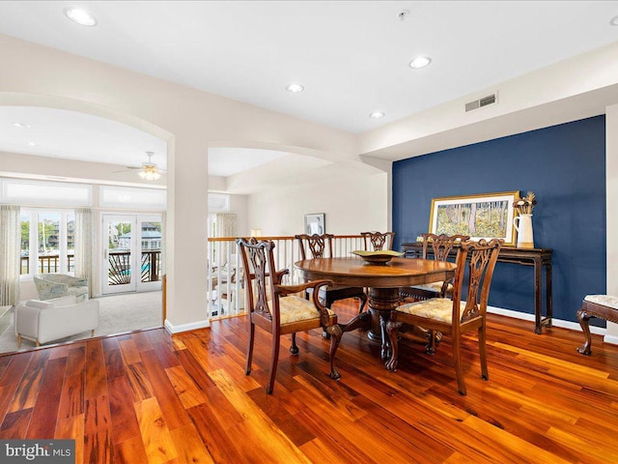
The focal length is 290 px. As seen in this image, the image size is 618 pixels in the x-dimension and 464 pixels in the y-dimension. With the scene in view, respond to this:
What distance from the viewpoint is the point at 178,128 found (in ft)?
10.2

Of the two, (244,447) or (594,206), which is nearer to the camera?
(244,447)

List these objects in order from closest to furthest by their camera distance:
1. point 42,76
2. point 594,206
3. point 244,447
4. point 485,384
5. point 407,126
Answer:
1. point 244,447
2. point 485,384
3. point 42,76
4. point 594,206
5. point 407,126

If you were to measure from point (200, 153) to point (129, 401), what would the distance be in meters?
2.40

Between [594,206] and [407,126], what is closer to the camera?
[594,206]

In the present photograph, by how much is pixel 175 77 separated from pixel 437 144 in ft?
11.1

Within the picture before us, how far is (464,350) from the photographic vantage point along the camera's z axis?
267cm

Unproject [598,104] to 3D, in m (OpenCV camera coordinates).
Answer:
(2.78, -1.22, 2.82)

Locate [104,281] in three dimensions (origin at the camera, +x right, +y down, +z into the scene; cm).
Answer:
(-515, 125, 741)

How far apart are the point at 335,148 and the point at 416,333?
9.09ft

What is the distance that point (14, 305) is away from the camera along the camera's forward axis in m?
6.13

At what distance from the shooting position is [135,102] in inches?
113

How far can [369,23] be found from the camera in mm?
2230

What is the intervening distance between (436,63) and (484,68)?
0.49m

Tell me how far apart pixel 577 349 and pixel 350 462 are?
101 inches

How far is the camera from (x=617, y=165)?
9.25 ft

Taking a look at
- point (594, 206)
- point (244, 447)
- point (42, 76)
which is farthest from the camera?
point (594, 206)

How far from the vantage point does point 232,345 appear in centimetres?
279

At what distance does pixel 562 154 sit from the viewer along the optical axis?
3.34 meters

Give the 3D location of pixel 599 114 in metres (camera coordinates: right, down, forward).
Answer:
(3.02, -1.22, 3.06)

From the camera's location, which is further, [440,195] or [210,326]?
[440,195]

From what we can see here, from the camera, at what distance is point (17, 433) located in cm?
157

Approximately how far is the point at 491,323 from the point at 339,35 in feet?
11.4
